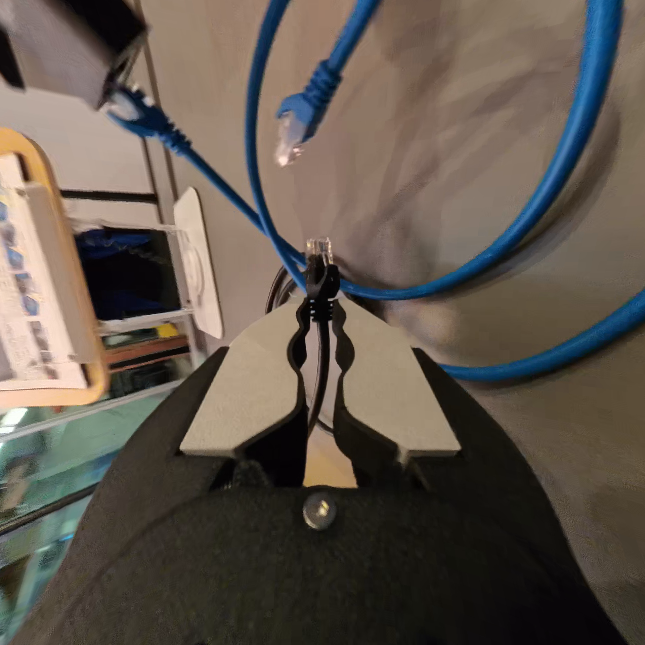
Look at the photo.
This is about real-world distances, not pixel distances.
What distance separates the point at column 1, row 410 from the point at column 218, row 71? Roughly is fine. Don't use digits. Five hundred seventy-five centimetres
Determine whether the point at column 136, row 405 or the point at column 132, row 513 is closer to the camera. The point at column 132, row 513
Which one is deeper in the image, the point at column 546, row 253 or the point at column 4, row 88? The point at column 4, row 88
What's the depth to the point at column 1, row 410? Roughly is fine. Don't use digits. Three hundred seventy-four centimetres
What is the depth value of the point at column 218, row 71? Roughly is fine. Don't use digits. Twenty-five centimetres
